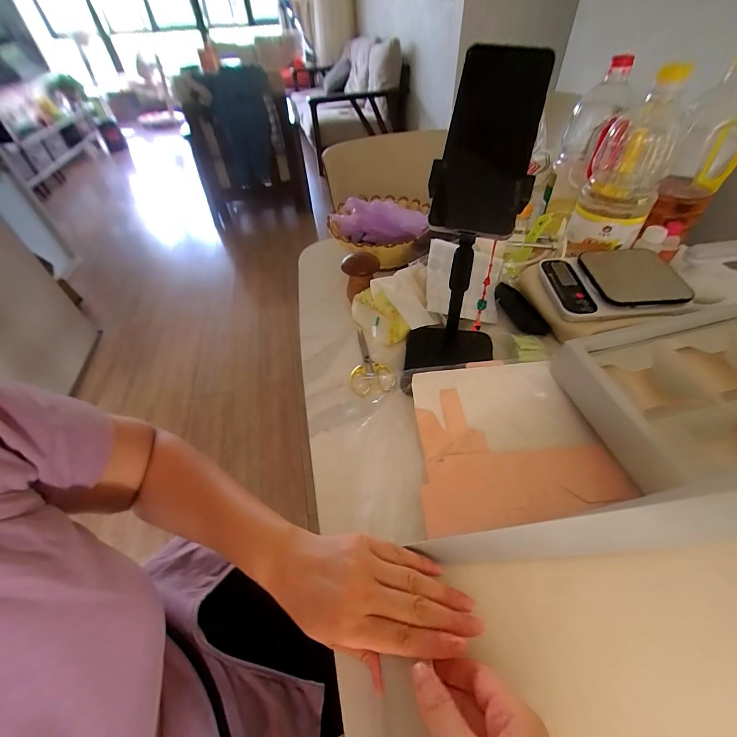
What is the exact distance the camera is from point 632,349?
0.40m

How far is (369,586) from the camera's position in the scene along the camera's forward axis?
263 mm

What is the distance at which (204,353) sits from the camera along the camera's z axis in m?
1.76

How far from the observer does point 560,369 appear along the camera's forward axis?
40.9 centimetres

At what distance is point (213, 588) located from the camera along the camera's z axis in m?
0.44

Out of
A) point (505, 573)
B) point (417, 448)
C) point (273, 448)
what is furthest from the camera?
point (273, 448)

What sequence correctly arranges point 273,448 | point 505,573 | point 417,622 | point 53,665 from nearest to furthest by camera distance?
point 53,665 → point 417,622 → point 505,573 → point 273,448

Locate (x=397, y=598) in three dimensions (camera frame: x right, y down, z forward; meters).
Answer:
(0.022, 0.172, 0.259)

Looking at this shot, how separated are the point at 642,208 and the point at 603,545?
0.51 meters

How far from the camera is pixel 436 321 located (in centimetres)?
51.7

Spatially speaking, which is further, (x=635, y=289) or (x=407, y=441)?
(x=635, y=289)

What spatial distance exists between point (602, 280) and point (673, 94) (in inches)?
10.07

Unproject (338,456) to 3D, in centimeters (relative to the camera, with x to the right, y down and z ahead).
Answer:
(-3.5, 10.3, 40.4)

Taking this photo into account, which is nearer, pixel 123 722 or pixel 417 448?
pixel 123 722

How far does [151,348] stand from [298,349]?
949 millimetres

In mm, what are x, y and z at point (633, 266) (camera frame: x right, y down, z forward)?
(430, -167, 563)

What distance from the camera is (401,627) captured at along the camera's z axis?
0.25 m

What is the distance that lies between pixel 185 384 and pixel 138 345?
0.52 m

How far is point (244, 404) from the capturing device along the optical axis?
1483mm

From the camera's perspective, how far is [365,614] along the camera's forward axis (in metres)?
0.25

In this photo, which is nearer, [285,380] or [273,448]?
[273,448]

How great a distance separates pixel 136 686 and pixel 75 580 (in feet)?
0.25

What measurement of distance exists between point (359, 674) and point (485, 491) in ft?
0.63
